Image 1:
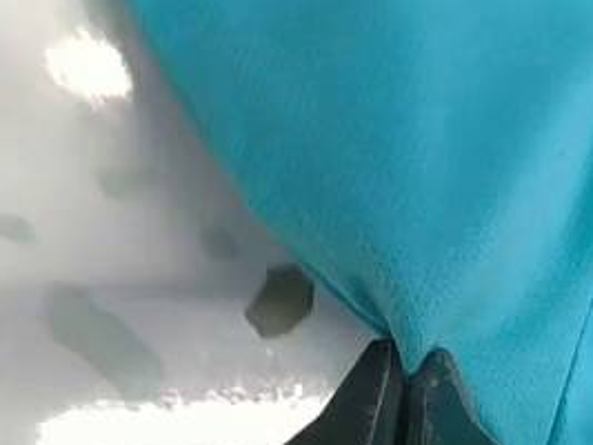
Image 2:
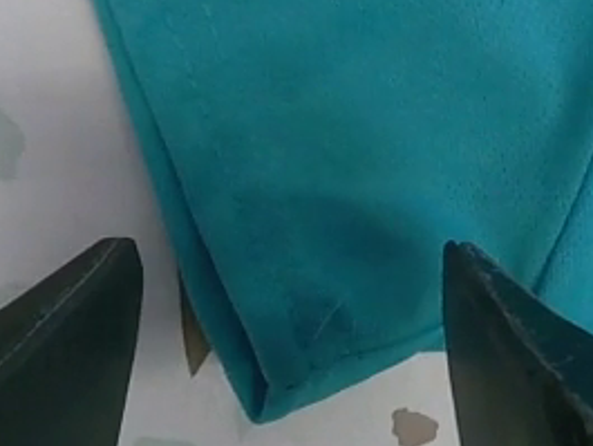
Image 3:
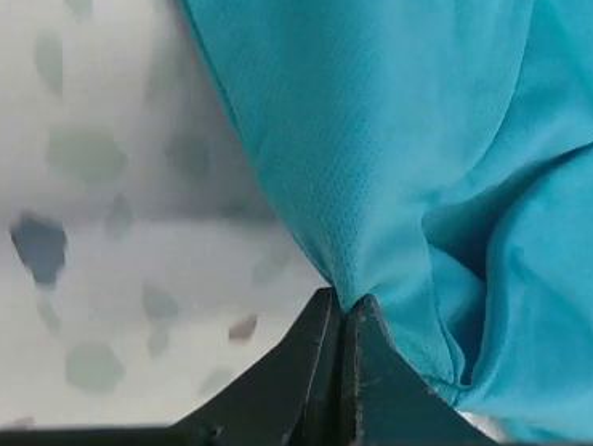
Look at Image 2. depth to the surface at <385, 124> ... 0.153 m
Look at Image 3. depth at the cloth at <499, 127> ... 0.213 m
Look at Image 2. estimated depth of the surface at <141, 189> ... 0.155 m
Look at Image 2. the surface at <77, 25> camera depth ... 0.143 m
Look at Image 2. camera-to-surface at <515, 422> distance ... 0.094 m
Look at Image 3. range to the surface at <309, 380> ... 0.091 m
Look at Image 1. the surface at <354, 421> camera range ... 0.105 m
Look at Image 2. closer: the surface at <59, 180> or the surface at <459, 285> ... the surface at <459, 285>
